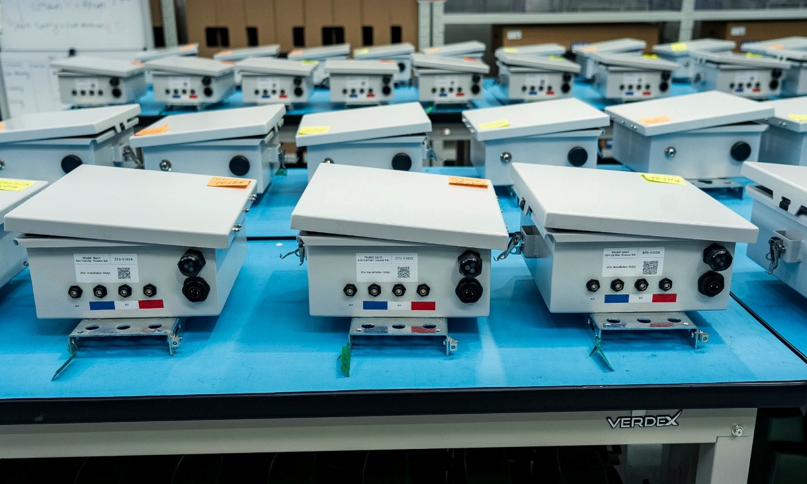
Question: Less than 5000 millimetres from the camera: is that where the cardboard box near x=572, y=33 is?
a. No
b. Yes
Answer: b

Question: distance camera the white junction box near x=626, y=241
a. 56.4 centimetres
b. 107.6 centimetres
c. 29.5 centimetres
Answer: b

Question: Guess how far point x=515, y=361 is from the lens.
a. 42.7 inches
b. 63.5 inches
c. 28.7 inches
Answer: a

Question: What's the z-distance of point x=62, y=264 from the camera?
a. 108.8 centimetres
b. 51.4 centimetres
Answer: a

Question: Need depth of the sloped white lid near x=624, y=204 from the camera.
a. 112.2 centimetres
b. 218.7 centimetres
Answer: a

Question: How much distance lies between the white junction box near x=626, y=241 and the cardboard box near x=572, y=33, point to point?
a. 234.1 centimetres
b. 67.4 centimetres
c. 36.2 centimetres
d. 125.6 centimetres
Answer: a

